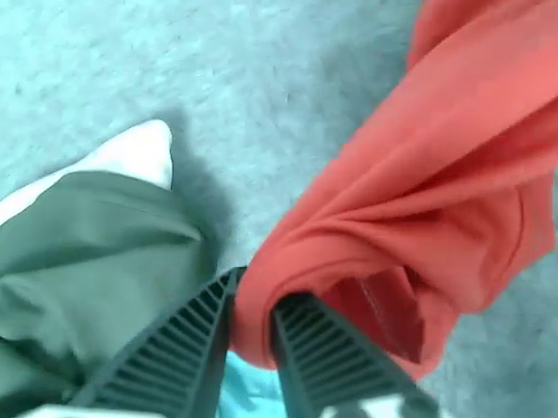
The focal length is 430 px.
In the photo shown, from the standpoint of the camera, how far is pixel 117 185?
0.784 ft

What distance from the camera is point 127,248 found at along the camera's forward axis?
222 mm

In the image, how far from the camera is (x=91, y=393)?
0.08 metres

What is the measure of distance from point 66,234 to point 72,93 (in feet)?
0.39

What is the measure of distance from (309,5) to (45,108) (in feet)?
0.64

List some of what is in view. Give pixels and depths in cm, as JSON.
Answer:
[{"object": "white shirt", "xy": [127, 157], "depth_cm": 25.8}, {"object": "dark green shirt", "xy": [75, 254], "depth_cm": 22.4}]

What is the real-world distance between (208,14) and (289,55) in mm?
61

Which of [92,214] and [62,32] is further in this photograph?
[62,32]

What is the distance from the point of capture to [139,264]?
0.22 metres

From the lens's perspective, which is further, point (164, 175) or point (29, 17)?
point (29, 17)

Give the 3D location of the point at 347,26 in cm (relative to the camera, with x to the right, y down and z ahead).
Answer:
(4.2, -11.2, 26.6)

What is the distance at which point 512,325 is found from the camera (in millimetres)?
248

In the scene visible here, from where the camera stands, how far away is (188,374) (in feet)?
0.29

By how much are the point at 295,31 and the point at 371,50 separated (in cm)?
4.9

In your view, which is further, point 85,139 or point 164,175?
point 85,139

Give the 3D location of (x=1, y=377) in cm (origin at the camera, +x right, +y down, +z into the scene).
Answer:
(-13.0, 7.9, 20.3)

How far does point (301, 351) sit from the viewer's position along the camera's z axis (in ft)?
0.32

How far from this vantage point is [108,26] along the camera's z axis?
0.30 metres
